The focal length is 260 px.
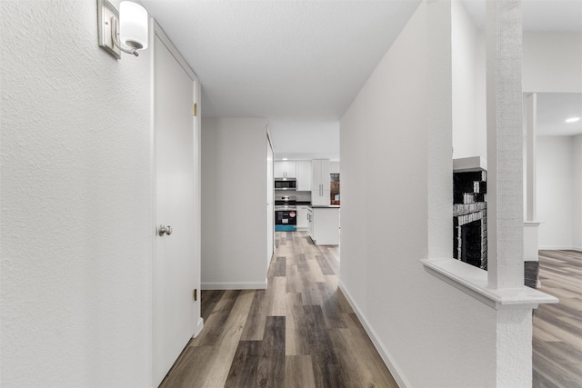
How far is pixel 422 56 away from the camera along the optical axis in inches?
54.9

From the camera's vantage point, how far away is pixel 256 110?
3.20 meters

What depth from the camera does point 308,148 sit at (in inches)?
244

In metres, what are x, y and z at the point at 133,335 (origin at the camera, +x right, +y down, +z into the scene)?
(-0.82, 0.74, 1.35)

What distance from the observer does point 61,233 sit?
35.3 inches

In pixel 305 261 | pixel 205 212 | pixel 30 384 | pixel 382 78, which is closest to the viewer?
pixel 30 384

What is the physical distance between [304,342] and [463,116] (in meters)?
2.08

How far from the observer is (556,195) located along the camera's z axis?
564 cm

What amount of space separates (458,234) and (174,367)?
2066mm

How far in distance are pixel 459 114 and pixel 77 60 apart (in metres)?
2.01

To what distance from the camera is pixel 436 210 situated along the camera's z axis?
1342 mm

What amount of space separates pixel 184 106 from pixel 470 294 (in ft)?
7.07

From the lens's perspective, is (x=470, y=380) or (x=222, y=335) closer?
(x=470, y=380)

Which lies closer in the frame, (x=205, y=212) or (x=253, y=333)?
(x=253, y=333)

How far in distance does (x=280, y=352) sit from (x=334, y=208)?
4.72m

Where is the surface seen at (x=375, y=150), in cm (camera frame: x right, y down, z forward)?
(70, -36, 216)

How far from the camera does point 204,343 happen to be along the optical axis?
85.6 inches

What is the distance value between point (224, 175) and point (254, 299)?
5.37 ft

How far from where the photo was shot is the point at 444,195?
1352 millimetres

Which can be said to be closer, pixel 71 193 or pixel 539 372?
pixel 71 193

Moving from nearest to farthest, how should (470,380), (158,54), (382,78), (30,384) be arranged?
(30,384), (470,380), (158,54), (382,78)

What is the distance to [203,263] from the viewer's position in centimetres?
352

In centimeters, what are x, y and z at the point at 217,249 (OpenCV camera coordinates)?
(-100, 75, 352)
